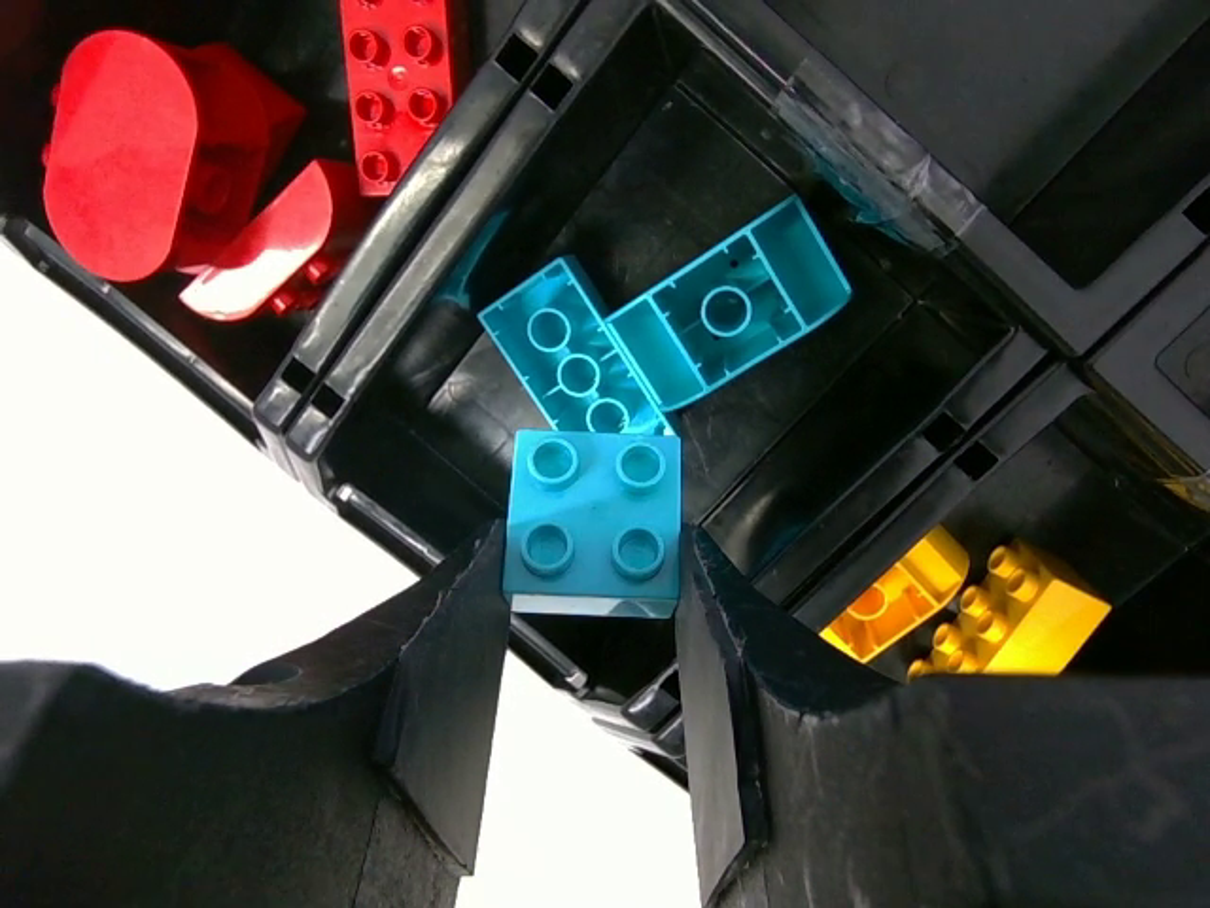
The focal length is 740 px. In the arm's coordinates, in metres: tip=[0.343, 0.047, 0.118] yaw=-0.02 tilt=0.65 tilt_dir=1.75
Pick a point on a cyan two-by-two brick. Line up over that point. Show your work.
Cyan two-by-two brick: pixel (594, 521)
Where the gripper would land: (593, 541)
Gap right in the image ~ 0.002 m
Gap up in the image ~ 0.007 m
Image right, in the arm's axes = (cos(yaw), sin(yaw)) = (cos(-0.02), sin(-0.02)) = (1.000, -0.020)
Image up, in the arm's axes = (-sin(yaw), cos(yaw)) = (0.020, 1.000)
Move = gap right * image right + gap up * image up = 0.002 * (1.000, -0.020) + 0.007 * (0.020, 1.000) = (0.002, 0.007) m
Goal = tip + move = (0.343, 0.047) + (0.002, 0.007) = (0.345, 0.054) m
Length of the move = sqrt(0.002**2 + 0.007**2) = 0.007 m
Lined up already (within 0.02 m)? 0.007 < 0.02, so yes
